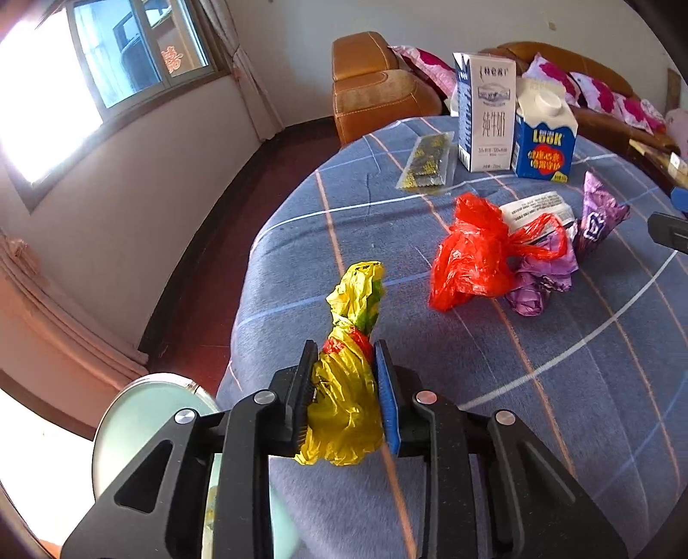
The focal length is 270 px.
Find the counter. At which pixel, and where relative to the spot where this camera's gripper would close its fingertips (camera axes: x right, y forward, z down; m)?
[559,387], offset (0.122, -0.026, 0.025)

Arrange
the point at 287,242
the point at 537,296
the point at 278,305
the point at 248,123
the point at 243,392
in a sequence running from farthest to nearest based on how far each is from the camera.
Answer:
1. the point at 248,123
2. the point at 287,242
3. the point at 278,305
4. the point at 243,392
5. the point at 537,296

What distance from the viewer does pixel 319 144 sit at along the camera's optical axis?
2016 mm

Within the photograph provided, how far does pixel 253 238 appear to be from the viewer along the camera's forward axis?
1.349 metres

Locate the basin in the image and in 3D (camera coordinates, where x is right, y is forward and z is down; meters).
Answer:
[146, 413], at (-0.201, 0.189, 0.133)

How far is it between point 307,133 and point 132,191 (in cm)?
180.7

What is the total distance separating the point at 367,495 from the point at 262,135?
2481mm

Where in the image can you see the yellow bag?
(346, 387)

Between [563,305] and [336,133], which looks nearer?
[563,305]

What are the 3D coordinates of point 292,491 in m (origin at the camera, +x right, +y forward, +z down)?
(-0.026, 0.101, 0.105)

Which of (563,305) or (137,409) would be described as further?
(137,409)

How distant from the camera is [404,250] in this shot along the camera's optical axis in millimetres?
192

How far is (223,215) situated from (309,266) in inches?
63.43

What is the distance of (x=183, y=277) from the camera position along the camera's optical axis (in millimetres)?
1195

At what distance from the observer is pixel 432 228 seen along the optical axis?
20.2cm

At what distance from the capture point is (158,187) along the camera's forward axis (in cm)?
102.5

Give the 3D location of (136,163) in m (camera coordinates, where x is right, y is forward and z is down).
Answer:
(-0.978, 0.867, -0.564)

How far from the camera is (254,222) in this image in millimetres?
1456

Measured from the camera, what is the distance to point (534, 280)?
0.418ft

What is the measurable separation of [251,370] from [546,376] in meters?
0.178
